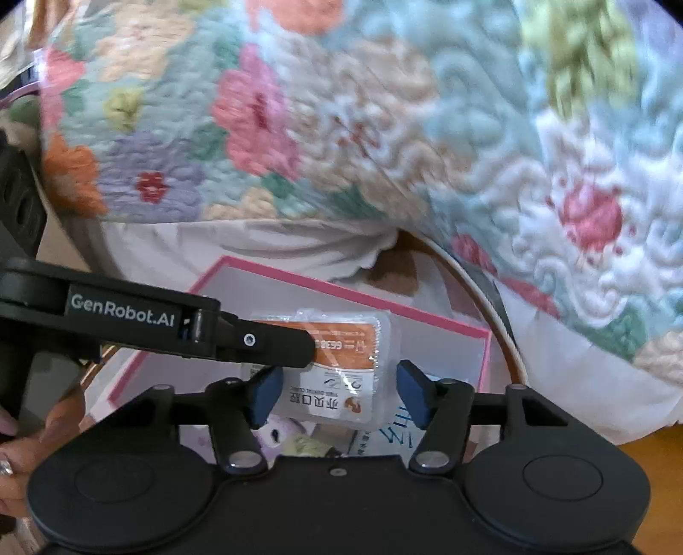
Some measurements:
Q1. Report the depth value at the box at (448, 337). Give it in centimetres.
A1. 25.0

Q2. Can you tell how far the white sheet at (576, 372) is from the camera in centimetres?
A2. 19.1

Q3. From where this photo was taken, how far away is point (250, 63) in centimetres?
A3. 22.6

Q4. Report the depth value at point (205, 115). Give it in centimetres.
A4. 29.6

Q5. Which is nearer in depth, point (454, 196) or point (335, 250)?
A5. point (454, 196)

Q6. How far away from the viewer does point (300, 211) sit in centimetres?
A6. 33.0

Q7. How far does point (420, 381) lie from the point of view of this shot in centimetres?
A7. 10.2

